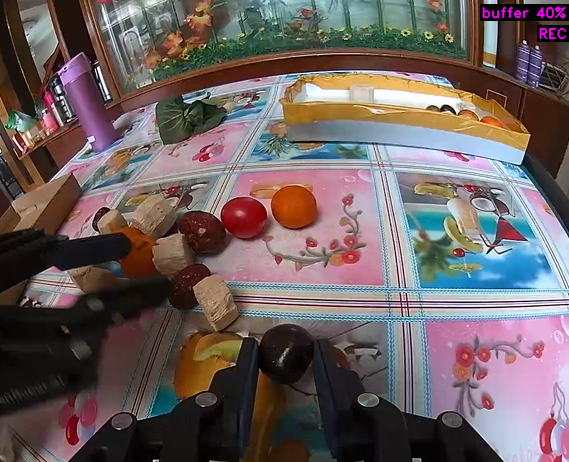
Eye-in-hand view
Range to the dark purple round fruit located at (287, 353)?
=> 10.4 cm or so.
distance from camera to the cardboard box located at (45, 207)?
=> 25.4 cm from the camera.
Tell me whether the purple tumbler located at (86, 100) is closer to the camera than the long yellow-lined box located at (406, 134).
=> Nope.
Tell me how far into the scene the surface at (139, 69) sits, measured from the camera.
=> It's roughly 118.2 cm from the lens.
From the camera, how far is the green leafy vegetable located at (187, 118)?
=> It's 38.7 cm away.
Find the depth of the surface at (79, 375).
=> Somewhere near 6.9 cm.
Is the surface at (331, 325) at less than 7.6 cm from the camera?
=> Nope.
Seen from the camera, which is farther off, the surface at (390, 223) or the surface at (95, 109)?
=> The farther one is the surface at (95, 109).
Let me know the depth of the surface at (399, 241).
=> 18.2 cm, roughly.
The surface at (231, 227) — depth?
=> 19.2 cm, roughly.
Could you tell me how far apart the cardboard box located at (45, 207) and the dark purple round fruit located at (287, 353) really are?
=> The distance is about 34.5 cm.
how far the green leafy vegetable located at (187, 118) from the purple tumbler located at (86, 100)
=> Approximately 25.9 cm.
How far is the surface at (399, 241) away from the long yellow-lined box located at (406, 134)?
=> Around 14.7 cm.
